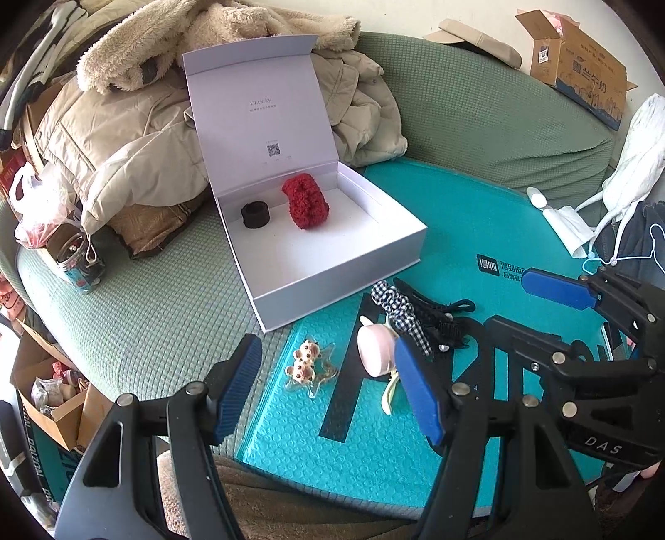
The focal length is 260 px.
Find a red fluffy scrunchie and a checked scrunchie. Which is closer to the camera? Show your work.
Red fluffy scrunchie: at (305, 202), depth ≈ 34.6 cm
Checked scrunchie: at (395, 305), depth ≈ 25.7 cm
Depths: 25.7 < 34.6
Closer to the camera: checked scrunchie
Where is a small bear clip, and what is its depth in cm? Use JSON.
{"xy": [305, 364], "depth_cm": 21.2}
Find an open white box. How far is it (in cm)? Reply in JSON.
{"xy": [386, 253], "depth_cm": 29.3}
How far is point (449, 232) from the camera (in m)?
0.395
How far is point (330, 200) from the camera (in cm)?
44.4
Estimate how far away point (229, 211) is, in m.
0.394
